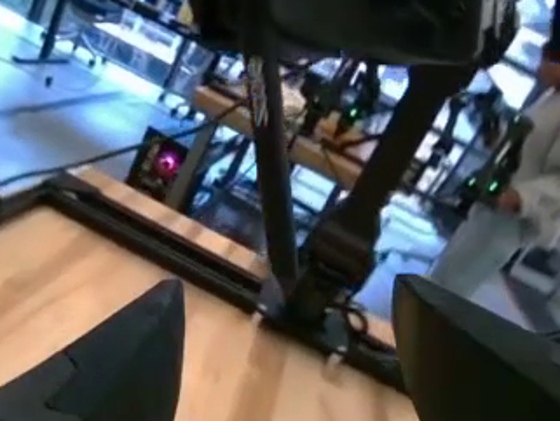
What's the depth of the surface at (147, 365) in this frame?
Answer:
76 mm
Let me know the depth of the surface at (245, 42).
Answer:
149 mm
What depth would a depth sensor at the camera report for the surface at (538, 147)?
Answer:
2179 mm
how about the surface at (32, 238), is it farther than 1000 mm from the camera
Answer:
no
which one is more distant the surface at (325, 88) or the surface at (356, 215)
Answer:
the surface at (325, 88)
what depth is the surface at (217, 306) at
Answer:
688 mm
